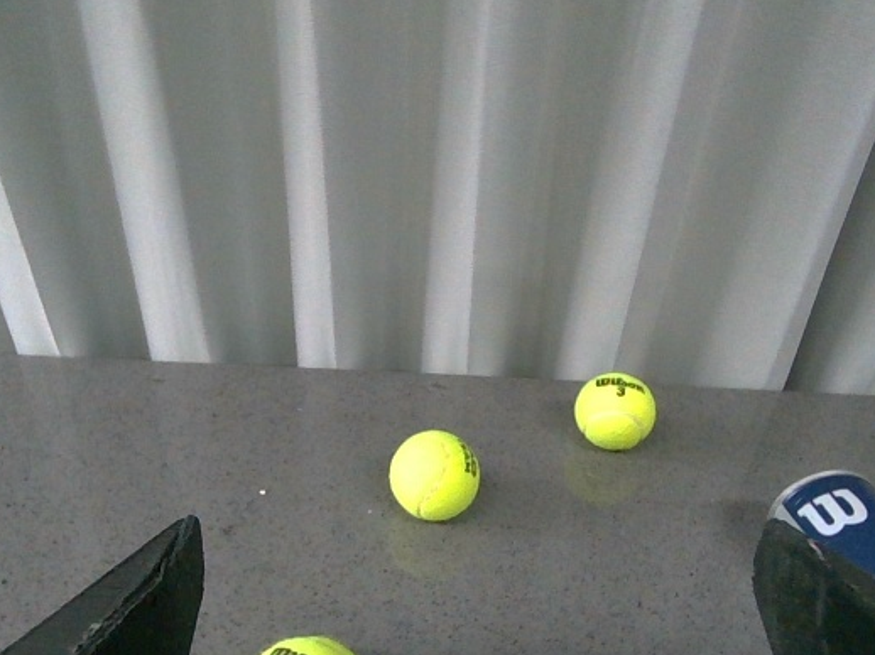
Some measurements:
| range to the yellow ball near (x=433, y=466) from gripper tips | 0.38 m |
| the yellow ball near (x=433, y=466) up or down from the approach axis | down |
